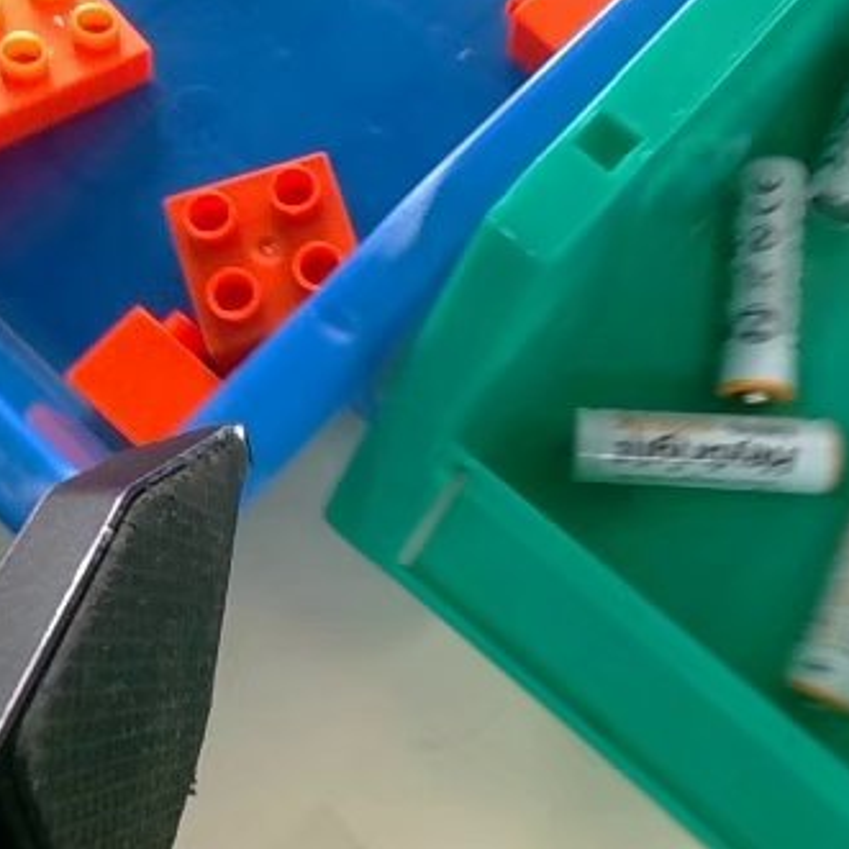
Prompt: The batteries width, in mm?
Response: approx. 14 millimetres

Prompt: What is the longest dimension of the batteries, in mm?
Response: approx. 52 millimetres

